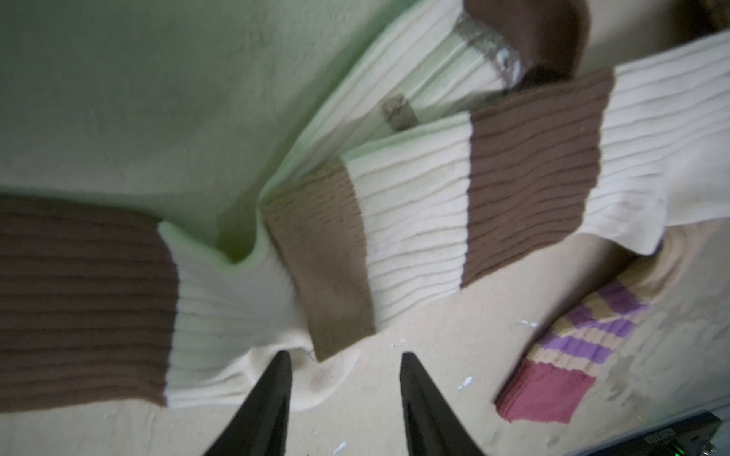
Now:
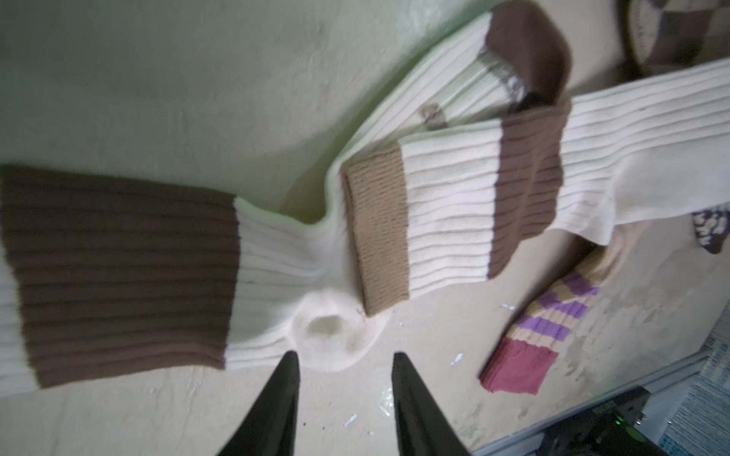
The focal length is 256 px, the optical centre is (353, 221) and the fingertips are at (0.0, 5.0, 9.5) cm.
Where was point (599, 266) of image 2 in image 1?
[649, 278]
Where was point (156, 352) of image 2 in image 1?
[91, 385]
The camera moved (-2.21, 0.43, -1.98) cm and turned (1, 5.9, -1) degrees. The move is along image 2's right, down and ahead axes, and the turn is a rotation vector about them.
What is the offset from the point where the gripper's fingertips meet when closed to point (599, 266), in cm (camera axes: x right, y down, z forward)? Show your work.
In image 1: (649, 278)
Lens distortion: small
With the camera's turn undone = (649, 278) rotated by (-1, -5.9, 1) degrees = (594, 281)
Parallax in y = 281 - 266 = 15 px
Pixels from centre = 281 - 221 = 60 px
Depth = (focal length × move down - pixels from centre × move ahead) / parallax = (256 × 0.43 - 60 × (-1.98)) / 15 = (110.08 - (-118.8)) / 15 = 228.88 / 15 = 15.3 cm
Right of the camera ≈ 14.8 cm
Down from the camera ≈ 2.5 cm
Offset = (right, down, depth) - fingertips = (14.8, 2.5, 15.3) - (0.0, 5.0, 9.5) = (14.8, -2.5, 5.8) cm
Between the fingers? no
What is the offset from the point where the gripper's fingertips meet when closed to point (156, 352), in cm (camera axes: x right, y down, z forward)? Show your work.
In image 1: (91, 385)
Lens distortion: small
With the camera's turn undone = (91, 385) rotated by (-1, -5.9, 1) degrees = (23, 407)
Parallax in x = 23 - 156 = -133 px
Pixels from centre = 23 - 353 = -330 px
Depth = (focal length × move right - pixels from centre × move ahead) / parallax = (256 × (-2.21) - (-330) × (-1.98)) / (-133) = (-565.76 - 653.4) / (-133) = -1219.16 / (-133) = 9.2 cm
Right of the camera ≈ -7.1 cm
Down from the camera ≈ 4.4 cm
Offset = (right, down, depth) - fingertips = (-7.1, 4.4, 9.2) - (0.0, 5.0, 9.5) = (-7.1, -0.6, -0.3) cm
Between the fingers? no
